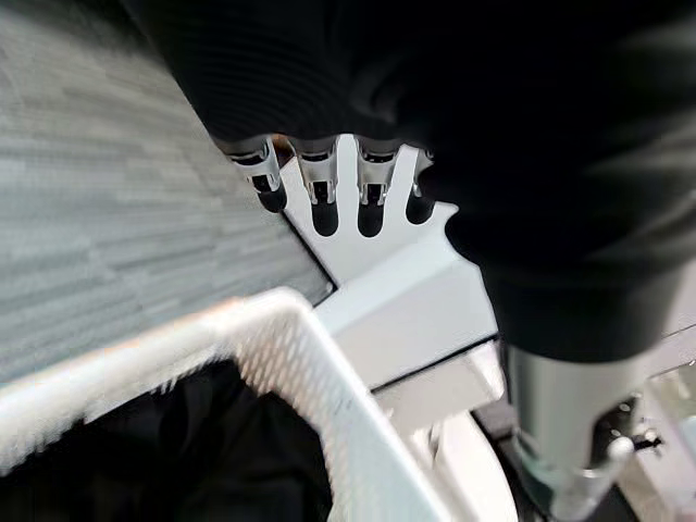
What's the distance to the spot at (9, 301) from the camera position? No need to be exact.
Answer: 56 cm
The spot at (4, 324) — depth? No need to be exact.
Answer: 54 cm
Quick one: the spot at (113, 414) nearer the lens than the spot at (282, 49)? Write 1 for yes and 0 for no.
Answer: 0
